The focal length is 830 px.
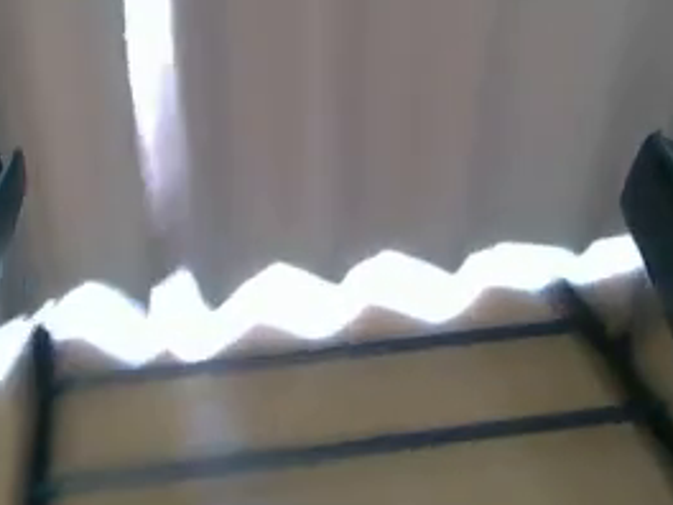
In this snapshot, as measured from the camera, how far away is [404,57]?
1018 millimetres

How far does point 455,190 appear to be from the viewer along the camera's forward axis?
111.6 cm

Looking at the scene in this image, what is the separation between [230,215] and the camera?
1085mm

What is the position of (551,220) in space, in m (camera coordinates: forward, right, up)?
(1.218, 0.299, 0.048)

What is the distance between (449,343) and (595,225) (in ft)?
0.934

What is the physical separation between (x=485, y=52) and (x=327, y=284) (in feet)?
1.243

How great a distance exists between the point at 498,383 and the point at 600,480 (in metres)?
0.169

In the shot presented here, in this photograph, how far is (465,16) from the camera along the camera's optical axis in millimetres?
975

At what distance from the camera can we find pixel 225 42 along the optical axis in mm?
943

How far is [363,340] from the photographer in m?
1.142

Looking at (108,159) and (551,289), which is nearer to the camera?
(108,159)

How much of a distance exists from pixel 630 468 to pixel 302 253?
47.4 centimetres

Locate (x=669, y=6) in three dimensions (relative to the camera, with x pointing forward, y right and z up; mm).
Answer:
(1049, 403, 303)

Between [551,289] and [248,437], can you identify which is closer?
[248,437]

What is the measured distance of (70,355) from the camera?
3.554 ft

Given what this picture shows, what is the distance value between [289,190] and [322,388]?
0.256 m

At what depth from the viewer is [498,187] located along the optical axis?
3.842 ft

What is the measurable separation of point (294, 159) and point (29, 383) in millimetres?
432

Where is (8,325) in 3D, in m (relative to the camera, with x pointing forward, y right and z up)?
(1.099, -0.444, -0.097)

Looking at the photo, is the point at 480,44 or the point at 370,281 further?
the point at 370,281

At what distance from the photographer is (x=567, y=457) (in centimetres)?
100.8
